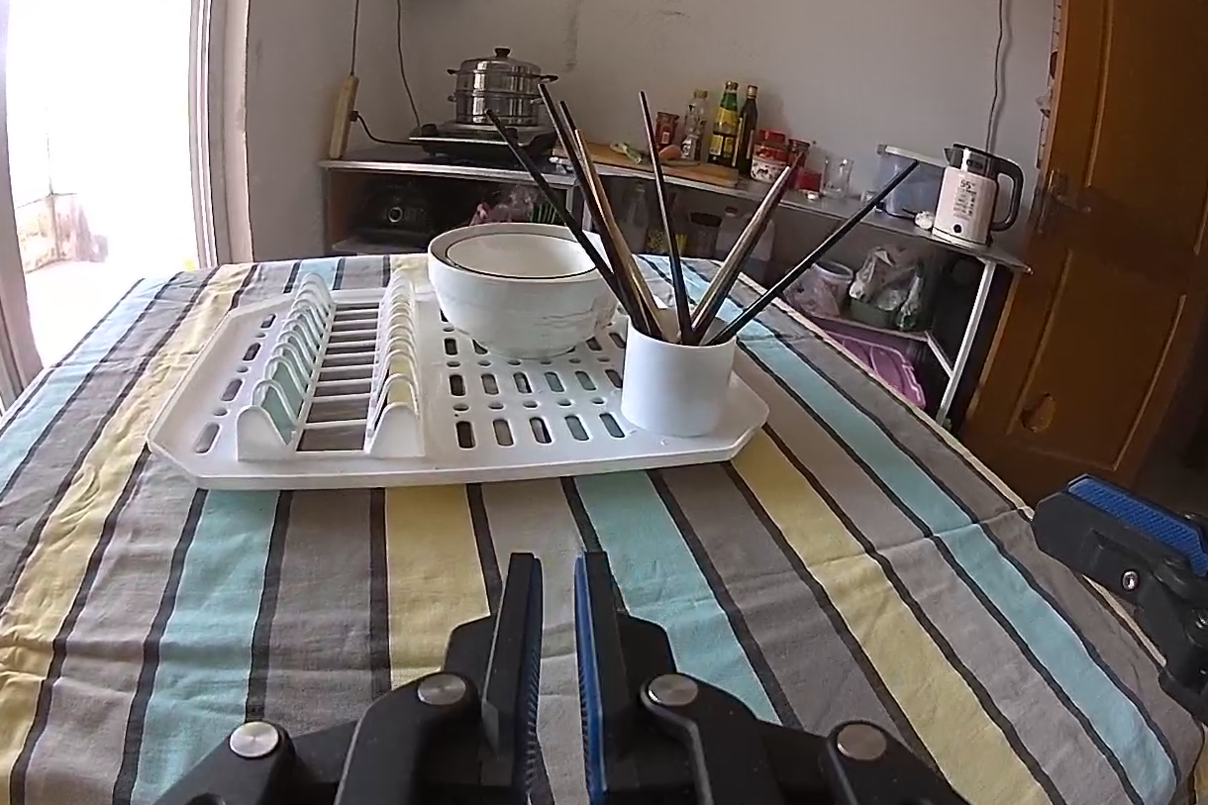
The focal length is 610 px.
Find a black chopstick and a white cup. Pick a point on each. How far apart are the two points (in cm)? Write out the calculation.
Black chopstick: pixel (683, 334), depth ≈ 36.7 cm
White cup: pixel (672, 387), depth ≈ 35.3 cm
Difference across the image ≈ 3.5 cm
Depth difference = 36.7 - 35.3 = 1.4 cm
Total distance = sqrt(difference across the image^2 + depth difference^2) = sqrt(3.5^2 + 1.4^2) = 3.8 cm
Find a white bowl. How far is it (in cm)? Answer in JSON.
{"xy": [519, 289], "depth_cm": 39.0}
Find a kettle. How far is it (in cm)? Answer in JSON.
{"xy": [969, 191], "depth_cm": 110.1}
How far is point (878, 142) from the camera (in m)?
1.470
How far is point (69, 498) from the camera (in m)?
0.266
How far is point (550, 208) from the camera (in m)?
1.452
